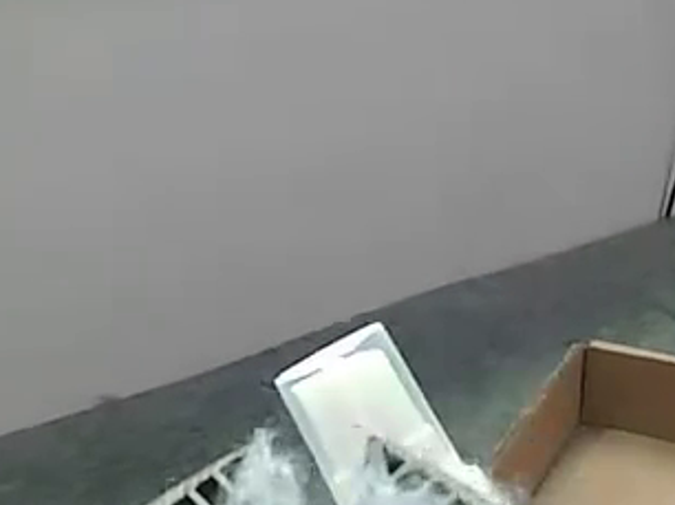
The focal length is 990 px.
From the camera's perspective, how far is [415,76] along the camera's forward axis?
0.57 metres

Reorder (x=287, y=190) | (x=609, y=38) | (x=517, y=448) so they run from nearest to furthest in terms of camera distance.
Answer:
(x=517, y=448) → (x=287, y=190) → (x=609, y=38)

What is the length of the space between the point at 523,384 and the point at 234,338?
0.16 meters

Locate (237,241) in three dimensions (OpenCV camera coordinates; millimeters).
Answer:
(-54, -6, 539)

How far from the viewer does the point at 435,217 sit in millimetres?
612

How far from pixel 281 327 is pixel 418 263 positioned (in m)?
0.10

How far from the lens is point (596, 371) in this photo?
0.47 m

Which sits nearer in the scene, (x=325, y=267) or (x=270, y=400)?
(x=270, y=400)

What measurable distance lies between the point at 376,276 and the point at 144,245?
0.15 metres

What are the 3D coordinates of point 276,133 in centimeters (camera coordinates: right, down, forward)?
(-3.2, -6.3, 53.2)

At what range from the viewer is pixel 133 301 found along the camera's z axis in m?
0.51

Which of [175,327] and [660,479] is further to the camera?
[175,327]

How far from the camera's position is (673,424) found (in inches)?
17.94

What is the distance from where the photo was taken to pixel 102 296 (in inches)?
19.83

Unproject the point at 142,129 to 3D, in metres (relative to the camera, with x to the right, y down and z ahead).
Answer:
(-0.095, -0.060, 0.489)

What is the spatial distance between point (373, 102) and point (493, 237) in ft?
0.45

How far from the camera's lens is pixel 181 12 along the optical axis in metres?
0.48

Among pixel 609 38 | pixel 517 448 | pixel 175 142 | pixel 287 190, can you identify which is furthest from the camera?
pixel 609 38

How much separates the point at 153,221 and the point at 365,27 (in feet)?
0.50

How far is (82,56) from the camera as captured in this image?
462 mm

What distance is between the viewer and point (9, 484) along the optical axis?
0.46 m

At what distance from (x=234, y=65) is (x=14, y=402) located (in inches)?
7.95
